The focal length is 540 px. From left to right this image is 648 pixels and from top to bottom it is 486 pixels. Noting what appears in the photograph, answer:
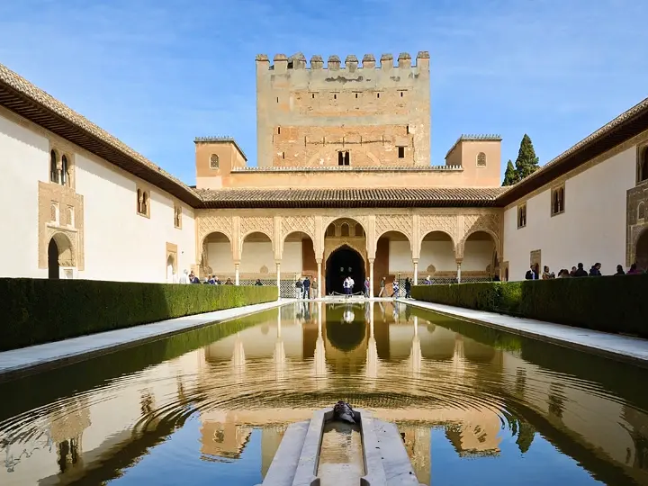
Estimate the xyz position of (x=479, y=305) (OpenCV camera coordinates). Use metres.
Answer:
(4.29, 1.73, 14.63)

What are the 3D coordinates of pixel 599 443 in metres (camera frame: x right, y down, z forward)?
(1.49, 1.08, 2.82)

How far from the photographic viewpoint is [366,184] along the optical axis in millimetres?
27214

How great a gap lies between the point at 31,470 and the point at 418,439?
191 centimetres

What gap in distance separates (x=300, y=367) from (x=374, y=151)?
27.3m

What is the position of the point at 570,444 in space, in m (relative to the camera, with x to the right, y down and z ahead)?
(1.33, 1.08, 2.82)

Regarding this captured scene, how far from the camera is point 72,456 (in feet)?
9.11

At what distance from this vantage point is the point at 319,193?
81.2ft

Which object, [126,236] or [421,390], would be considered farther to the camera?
[126,236]

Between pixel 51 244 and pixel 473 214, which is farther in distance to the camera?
pixel 473 214

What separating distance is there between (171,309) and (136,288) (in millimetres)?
1739

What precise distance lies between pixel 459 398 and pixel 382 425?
1130 millimetres

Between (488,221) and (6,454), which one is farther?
(488,221)

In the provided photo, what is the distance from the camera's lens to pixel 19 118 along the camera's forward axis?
1147cm

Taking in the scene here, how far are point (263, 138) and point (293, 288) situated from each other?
36.1 ft

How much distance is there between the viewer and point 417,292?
2319cm

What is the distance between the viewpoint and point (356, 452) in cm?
268

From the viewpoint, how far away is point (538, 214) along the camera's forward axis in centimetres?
1897

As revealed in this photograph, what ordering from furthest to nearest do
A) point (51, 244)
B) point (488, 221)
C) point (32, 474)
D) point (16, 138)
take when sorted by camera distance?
point (488, 221), point (51, 244), point (16, 138), point (32, 474)

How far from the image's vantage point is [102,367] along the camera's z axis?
569 cm

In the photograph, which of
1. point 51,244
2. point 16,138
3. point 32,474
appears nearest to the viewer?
point 32,474

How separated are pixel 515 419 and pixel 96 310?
7411 mm

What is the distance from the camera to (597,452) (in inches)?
105
